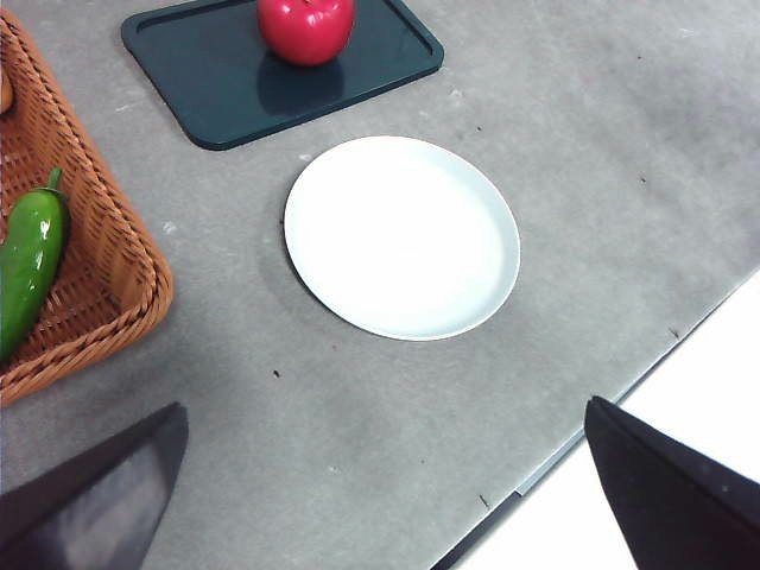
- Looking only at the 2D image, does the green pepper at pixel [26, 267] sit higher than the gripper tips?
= yes
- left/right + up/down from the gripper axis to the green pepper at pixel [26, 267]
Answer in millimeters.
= left 217 / down 32
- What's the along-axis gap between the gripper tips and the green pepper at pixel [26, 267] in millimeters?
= 201
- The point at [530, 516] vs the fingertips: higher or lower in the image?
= lower
